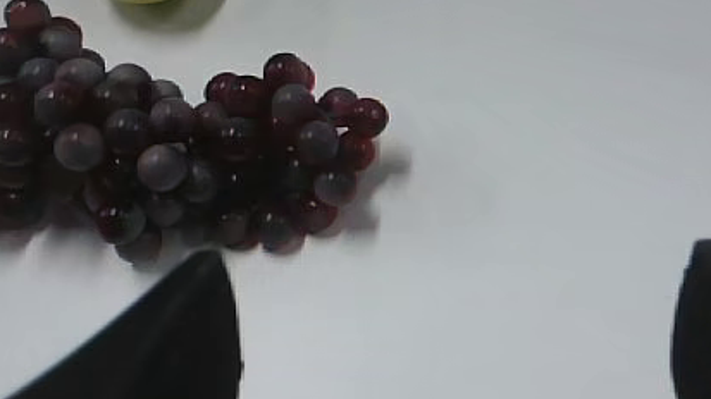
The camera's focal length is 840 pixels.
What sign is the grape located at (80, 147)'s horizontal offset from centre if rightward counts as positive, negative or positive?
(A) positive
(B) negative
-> B
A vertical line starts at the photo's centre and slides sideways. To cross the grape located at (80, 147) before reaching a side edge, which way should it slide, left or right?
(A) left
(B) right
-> A
